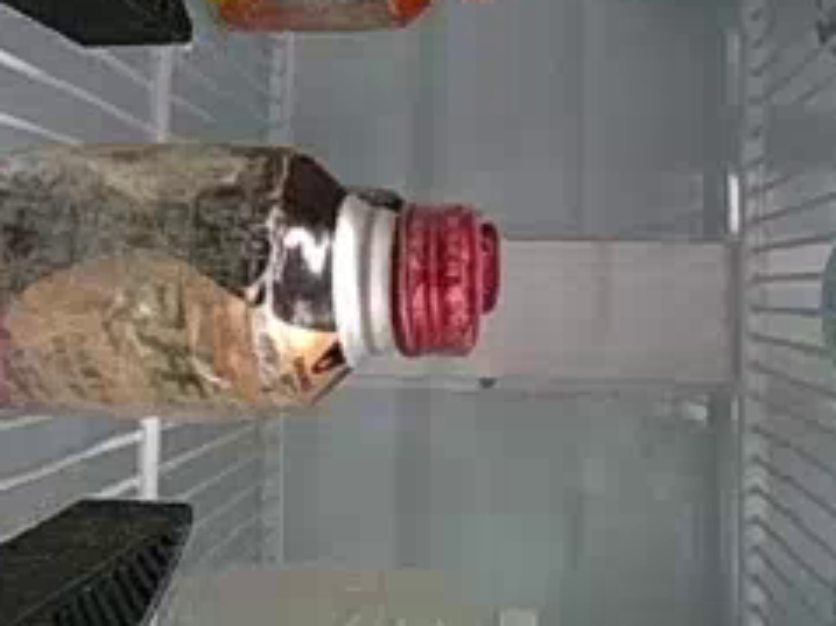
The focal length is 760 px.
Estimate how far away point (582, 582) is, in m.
0.459
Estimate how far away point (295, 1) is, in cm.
31.5
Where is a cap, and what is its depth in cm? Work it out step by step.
Location: (445, 243)
Edge pixels: (445, 208), (445, 354)
Apparent size = 354 − 208 = 146 px
Actual size ≈ 3.7 cm
Depth = focal length × actual size ÷ apparent size = 760 × 3.7 ÷ 146 = 19.3 cm
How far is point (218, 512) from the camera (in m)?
0.392
